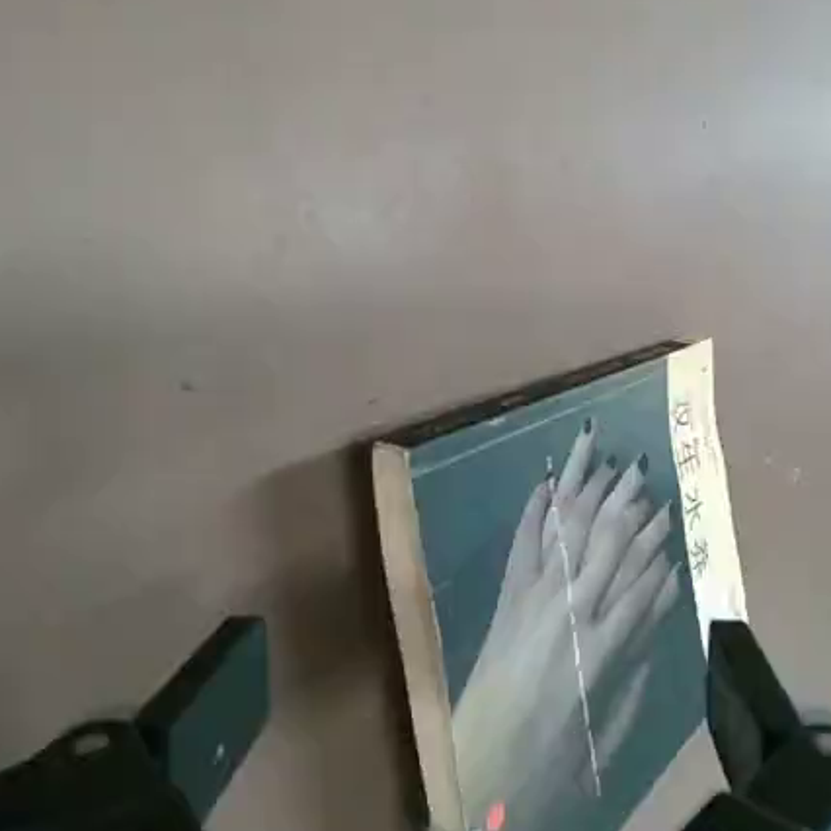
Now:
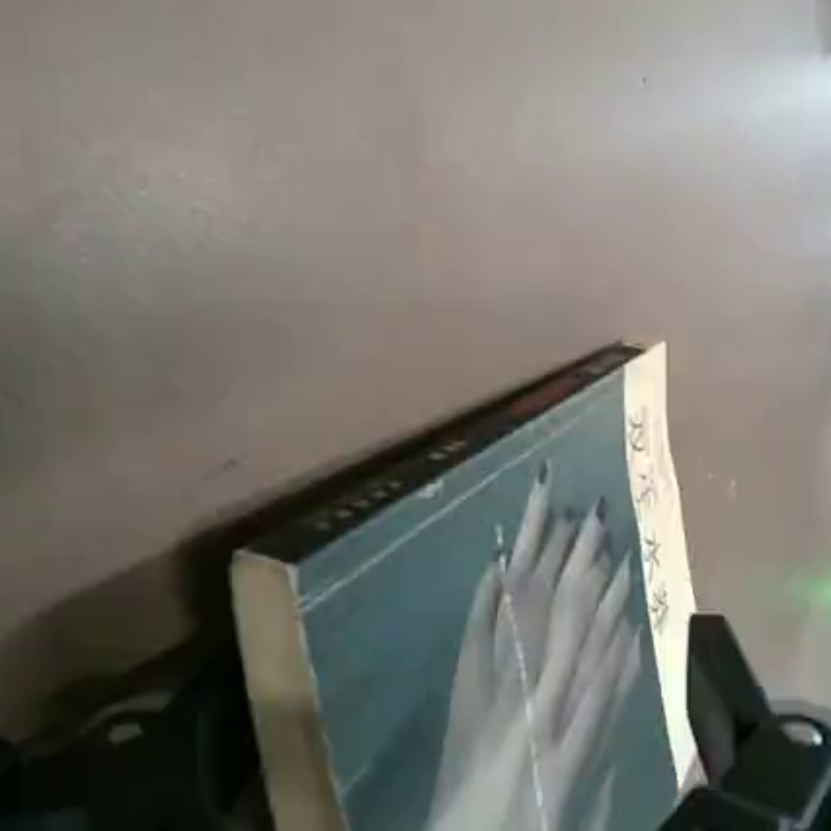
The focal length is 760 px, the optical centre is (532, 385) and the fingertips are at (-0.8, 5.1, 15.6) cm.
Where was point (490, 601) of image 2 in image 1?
[541, 506]
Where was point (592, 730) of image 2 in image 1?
[628, 626]
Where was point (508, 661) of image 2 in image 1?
[553, 551]
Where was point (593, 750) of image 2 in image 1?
[629, 642]
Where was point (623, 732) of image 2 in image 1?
[658, 640]
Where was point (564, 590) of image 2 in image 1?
[605, 515]
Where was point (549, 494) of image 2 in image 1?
[593, 442]
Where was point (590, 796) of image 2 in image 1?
[624, 677]
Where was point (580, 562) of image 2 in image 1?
[620, 499]
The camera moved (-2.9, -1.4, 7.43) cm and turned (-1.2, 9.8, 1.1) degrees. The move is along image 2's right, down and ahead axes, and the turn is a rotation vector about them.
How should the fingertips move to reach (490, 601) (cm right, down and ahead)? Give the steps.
In image 1: (541, 506)
Lens distortion: small
With the camera's turn undone = (541, 506) rotated by (1.2, -9.8, -1.1) degrees = (412, 492)
Disparity in y = 492 - 601 = -109 px
Pixels from centre = 492 - 385 = 107 px
Depth = (focal length * move down - pixels from centre * move ahead) / disparity = (760 * (-1.4) - 107 * 7.43) / (-109) = (-1064 - 795.01) / (-109) = -1859.01 / (-109) = 17.1 cm
Right of the camera = (x - centre x) * depth / focal length = (490 - 532) * 17.1 / 760 = -0.9 cm
Down from the camera = (y - centre y) * depth / focal length = (601 - 385) * 17.1 / 760 = 4.9 cm
Offset = (right, down, depth) - fingertips = (-0.9, 4.9, 17.1) - (-0.8, 5.1, 15.6) = (-0.1, -0.2, 1.5) cm
Is that point where the fingertips would close? no
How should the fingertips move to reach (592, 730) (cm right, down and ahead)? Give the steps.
In image 1: (628, 626)
Lens distortion: small
With the camera's turn undone = (628, 626) rotated by (1.2, -9.8, -1.1) degrees = (502, 606)
Disparity in y = 606 - 730 = -124 px
Pixels from centre = 606 - 385 = 221 px
Depth = (focal length * move down - pixels from centre * move ahead) / disparity = (760 * (-1.4) - 221 * 7.43) / (-124) = (-1064 - 1642.03) / (-124) = -2706.03 / (-124) = 21.8 cm
Right of the camera = (x - centre x) * depth / focal length = (592 - 532) * 21.8 / 760 = 1.7 cm
Down from the camera = (y - centre y) * depth / focal length = (730 - 385) * 21.8 / 760 = 9.9 cm
Offset = (right, down, depth) - fingertips = (1.7, 9.9, 21.8) - (-0.8, 5.1, 15.6) = (2.5, 4.8, 6.2) cm
Is that point where the fingertips would close? no
